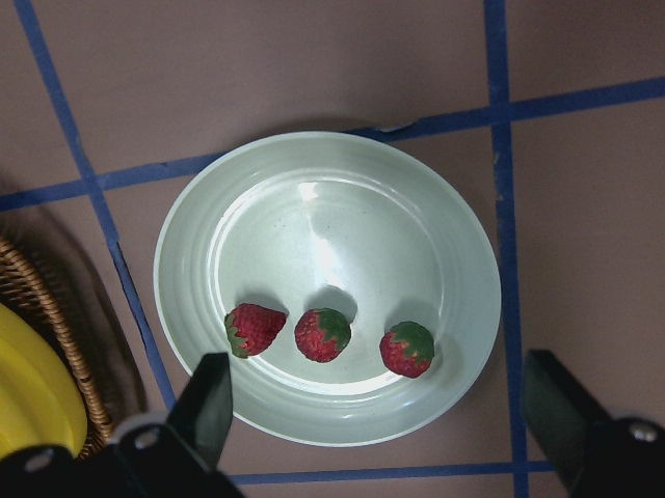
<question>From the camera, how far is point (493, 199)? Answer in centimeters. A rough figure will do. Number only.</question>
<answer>27</answer>
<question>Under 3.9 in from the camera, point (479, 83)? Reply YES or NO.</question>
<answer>NO.</answer>
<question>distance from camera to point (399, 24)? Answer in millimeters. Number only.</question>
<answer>238</answer>
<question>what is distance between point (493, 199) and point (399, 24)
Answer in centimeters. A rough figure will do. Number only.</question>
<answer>10</answer>
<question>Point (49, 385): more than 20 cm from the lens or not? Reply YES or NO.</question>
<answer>YES.</answer>
